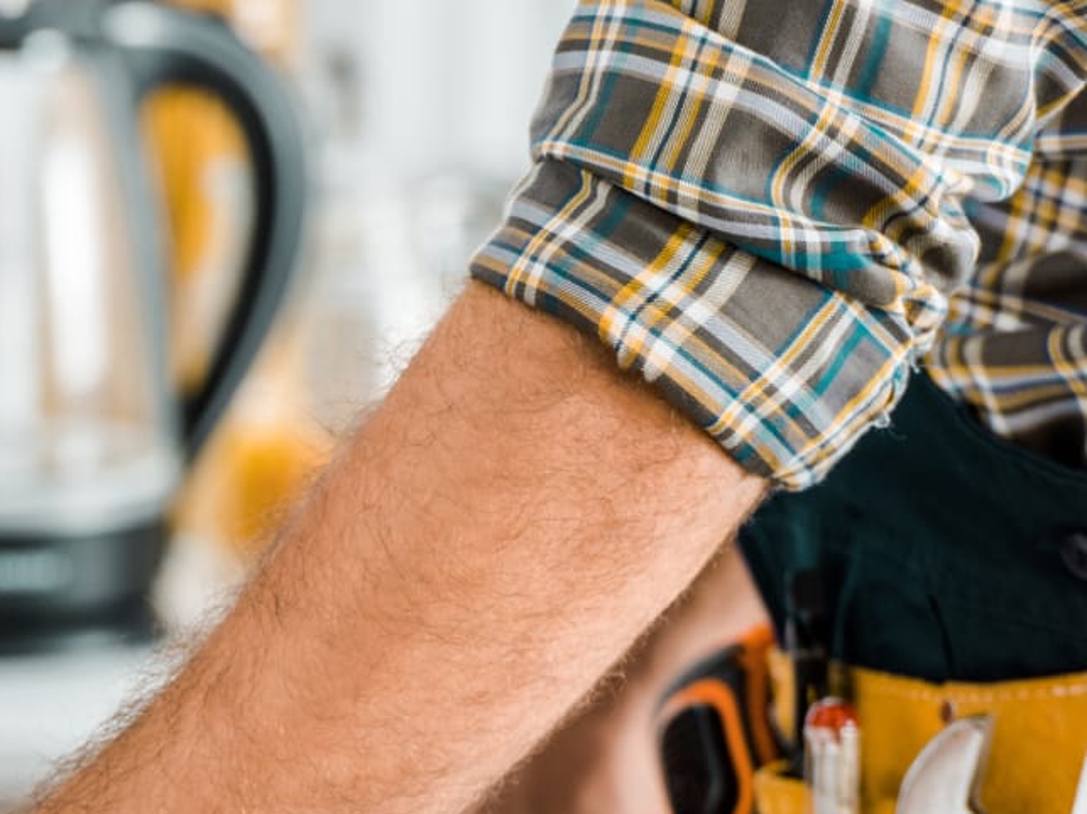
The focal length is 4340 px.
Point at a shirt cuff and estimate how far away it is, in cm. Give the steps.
Location: (704, 320)
Edge pixels: (507, 208), (878, 421)
Apparent size = sqrt((878 - 507)^2 + (421 - 208)^2) = 428 px
Real size: about 14.0 cm
Depth = focal length * real size / apparent size = 4340 * 14.0 / 428 = 142.0 cm
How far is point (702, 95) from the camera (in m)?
1.40
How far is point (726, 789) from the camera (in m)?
1.76
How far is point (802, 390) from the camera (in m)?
1.42
